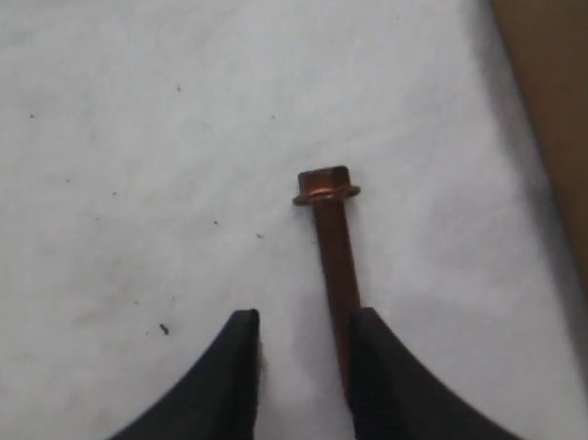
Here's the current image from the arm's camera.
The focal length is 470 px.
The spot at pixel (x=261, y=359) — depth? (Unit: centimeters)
The depth is 14.5 centimeters.

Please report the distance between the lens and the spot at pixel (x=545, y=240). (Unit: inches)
The depth is 5.2 inches.

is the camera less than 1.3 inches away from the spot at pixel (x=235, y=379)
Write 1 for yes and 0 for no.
0

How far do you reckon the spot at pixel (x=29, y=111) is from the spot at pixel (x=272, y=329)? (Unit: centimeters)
I'd say 9.7 centimeters.

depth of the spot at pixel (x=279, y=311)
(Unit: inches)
Depth: 5.6 inches.

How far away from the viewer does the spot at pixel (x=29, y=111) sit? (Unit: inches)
It's 5.6 inches away.

